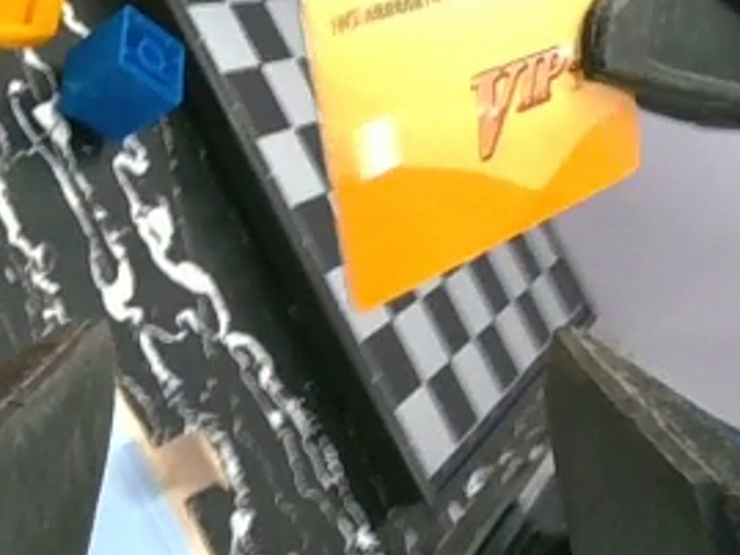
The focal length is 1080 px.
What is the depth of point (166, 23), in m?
0.499
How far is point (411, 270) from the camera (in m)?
0.183
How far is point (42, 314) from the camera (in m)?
0.386
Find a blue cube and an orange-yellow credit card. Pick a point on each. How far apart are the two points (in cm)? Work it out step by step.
Blue cube: pixel (125, 72), depth ≈ 41.5 cm
Orange-yellow credit card: pixel (466, 130), depth ≈ 18.8 cm
Gap in the image plane ≈ 11.3 cm
Depth gap = 41.5 − 18.8 = 22.7 cm
Straight-line distance = √(gap in the image plane² + depth gap²) = √(11.3² + 22.7²) = 25.4 cm
